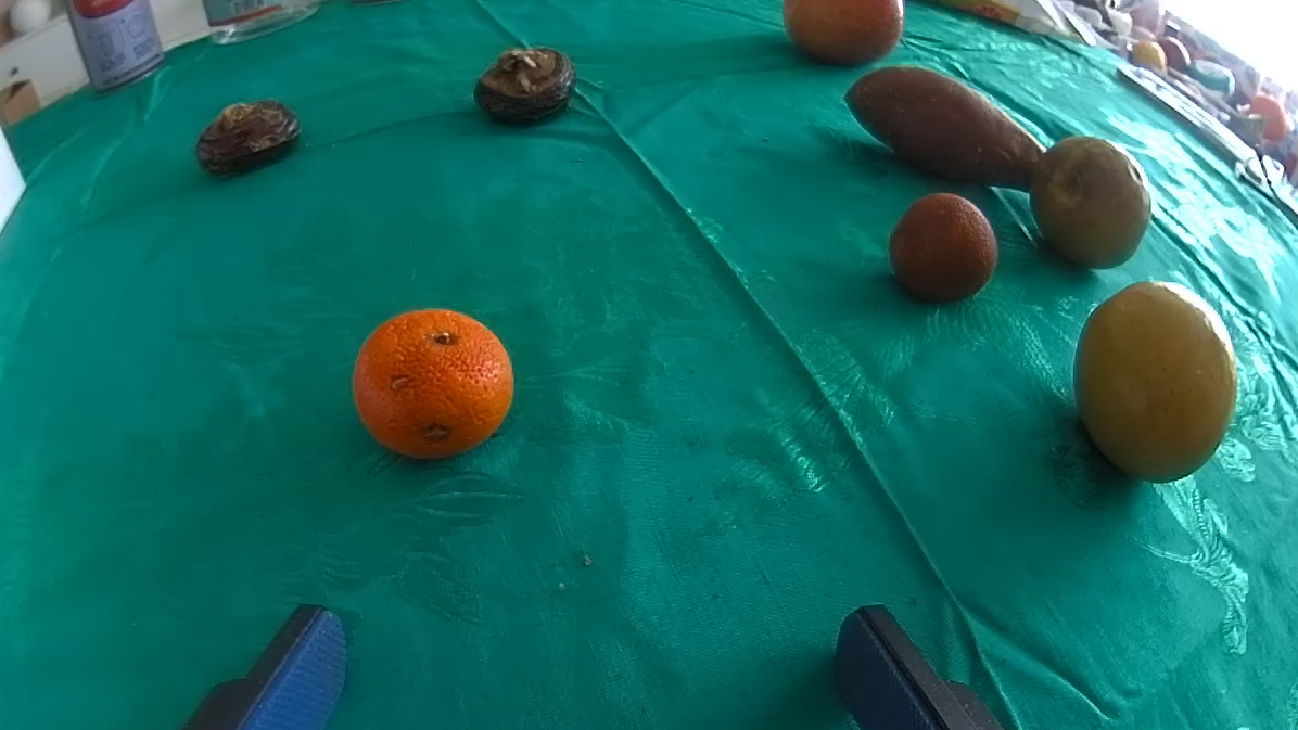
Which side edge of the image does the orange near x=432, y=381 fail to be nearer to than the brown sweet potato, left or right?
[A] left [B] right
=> [B] right
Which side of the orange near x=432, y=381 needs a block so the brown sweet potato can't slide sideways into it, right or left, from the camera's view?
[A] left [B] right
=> [B] right
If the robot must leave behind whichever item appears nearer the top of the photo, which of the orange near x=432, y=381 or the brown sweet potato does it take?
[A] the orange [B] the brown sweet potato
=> [A] the orange
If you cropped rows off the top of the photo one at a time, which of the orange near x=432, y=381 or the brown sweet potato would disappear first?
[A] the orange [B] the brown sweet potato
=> [B] the brown sweet potato
